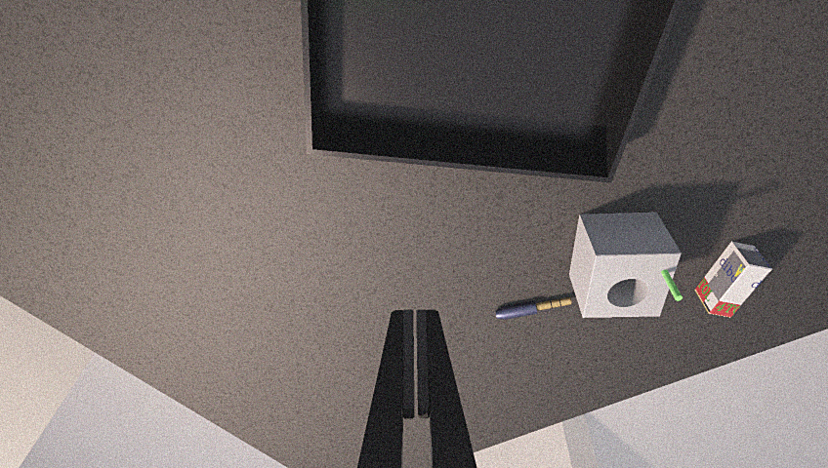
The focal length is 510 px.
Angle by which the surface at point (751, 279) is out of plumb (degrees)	90
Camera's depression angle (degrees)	52
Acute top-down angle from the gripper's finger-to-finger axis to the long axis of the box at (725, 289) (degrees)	77
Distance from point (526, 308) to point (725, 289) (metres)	0.15
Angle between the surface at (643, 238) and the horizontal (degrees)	90
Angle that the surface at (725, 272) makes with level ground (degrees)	90
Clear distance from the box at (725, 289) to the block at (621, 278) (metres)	0.05
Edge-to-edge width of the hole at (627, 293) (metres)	0.03
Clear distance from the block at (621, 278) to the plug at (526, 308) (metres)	0.02
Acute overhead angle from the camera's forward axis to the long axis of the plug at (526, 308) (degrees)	71
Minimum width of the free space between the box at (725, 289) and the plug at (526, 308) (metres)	0.10
